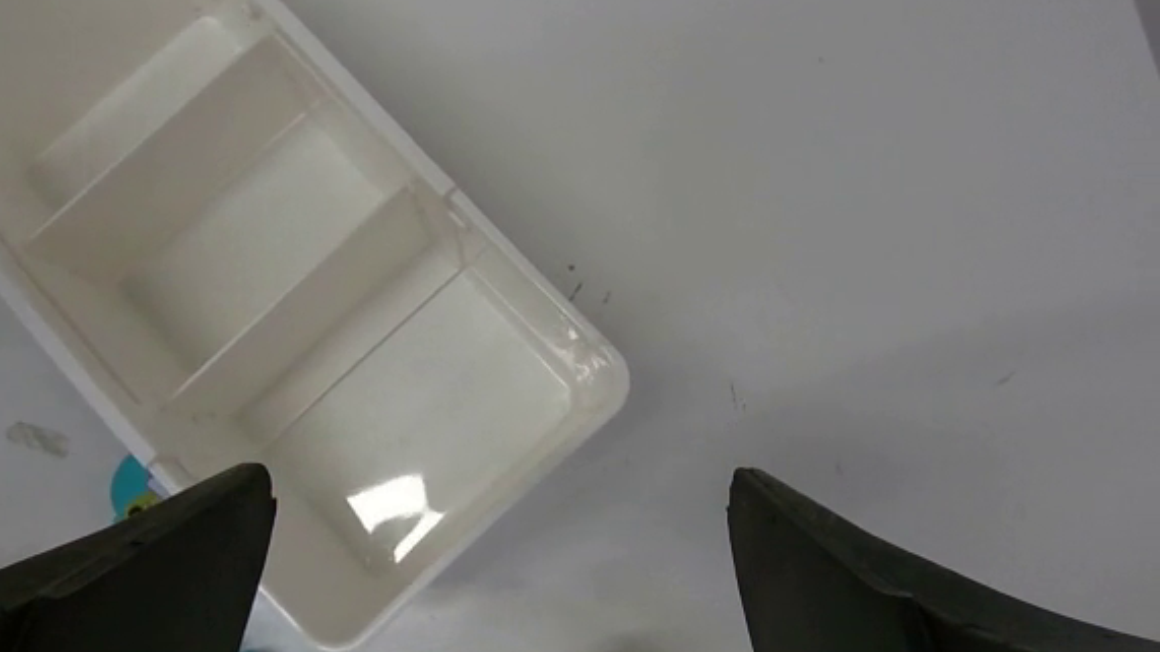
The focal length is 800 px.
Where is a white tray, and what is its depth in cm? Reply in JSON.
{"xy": [250, 269], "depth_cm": 37.2}
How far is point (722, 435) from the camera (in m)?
0.36
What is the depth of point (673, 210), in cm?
37.1
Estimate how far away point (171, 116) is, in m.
0.31
